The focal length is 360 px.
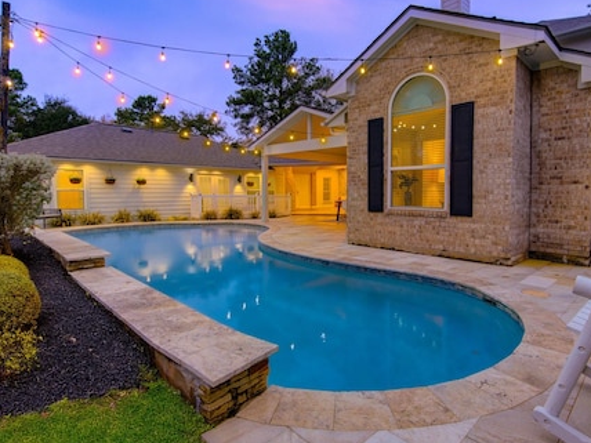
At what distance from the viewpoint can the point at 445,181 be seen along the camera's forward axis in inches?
261

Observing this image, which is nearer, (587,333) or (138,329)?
(587,333)

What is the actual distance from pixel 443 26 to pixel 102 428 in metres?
7.33

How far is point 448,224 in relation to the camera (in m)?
6.61

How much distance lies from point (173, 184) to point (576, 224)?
15.1 metres

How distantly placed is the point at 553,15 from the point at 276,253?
31875 mm

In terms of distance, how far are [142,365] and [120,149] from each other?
15.0 m

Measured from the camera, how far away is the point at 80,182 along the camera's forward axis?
1474 centimetres

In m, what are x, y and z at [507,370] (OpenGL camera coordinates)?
(1.59, -1.11, -2.59)

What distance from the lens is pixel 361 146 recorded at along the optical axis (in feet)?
26.1

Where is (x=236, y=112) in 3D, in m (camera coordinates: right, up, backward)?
(-3.64, 7.01, -23.03)

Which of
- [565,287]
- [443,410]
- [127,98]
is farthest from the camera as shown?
[127,98]

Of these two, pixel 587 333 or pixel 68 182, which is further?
pixel 68 182

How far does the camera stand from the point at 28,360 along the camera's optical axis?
2.82m

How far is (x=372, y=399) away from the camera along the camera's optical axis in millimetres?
2371

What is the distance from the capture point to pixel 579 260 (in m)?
5.88

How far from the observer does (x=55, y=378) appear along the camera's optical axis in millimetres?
2764

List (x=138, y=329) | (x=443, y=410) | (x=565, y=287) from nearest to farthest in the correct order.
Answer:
(x=443, y=410) → (x=138, y=329) → (x=565, y=287)

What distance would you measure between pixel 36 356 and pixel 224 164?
600 inches

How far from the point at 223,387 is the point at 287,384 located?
133cm

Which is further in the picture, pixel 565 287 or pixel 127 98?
pixel 127 98

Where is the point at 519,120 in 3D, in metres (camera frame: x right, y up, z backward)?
(3.85, 1.73, -5.79)

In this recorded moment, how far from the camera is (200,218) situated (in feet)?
52.8
